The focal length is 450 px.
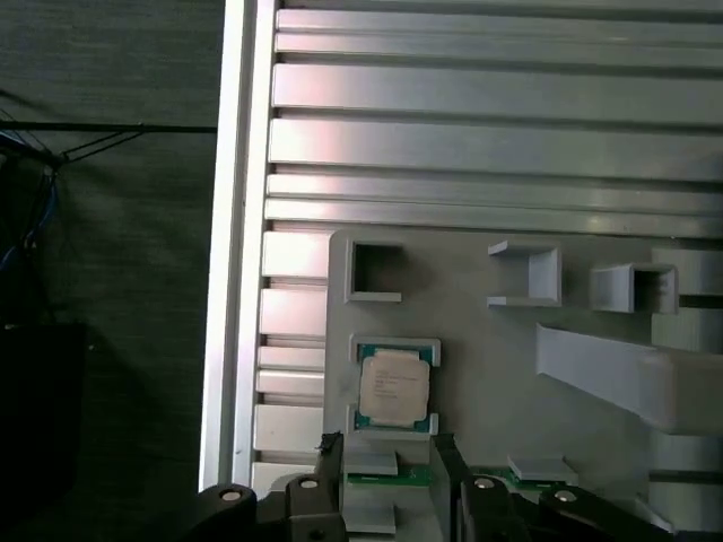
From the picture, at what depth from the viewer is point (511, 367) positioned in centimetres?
29.8

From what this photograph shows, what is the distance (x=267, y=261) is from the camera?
1.023ft

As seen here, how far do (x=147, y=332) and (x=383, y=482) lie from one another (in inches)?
41.08

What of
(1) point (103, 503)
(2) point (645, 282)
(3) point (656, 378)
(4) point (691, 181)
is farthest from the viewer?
(1) point (103, 503)

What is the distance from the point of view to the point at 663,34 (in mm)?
310

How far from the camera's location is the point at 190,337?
3.766ft

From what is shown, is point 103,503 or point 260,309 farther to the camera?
point 103,503

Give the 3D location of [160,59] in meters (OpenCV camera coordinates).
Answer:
(-0.535, -0.584, 1.198)

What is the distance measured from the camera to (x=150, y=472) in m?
1.136

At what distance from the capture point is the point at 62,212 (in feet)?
3.874

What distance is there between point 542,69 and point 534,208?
98 millimetres

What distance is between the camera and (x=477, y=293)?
300 millimetres

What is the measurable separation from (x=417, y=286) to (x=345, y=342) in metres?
0.061

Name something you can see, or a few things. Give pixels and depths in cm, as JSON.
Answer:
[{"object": "grey fixture", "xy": [487, 373], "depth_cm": 29.8}]

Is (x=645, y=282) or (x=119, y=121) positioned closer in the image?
(x=645, y=282)

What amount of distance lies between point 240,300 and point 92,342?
1.050 meters

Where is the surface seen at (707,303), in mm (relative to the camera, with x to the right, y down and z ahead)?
(240, 19, 305)

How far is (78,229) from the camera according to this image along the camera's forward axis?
1177 mm
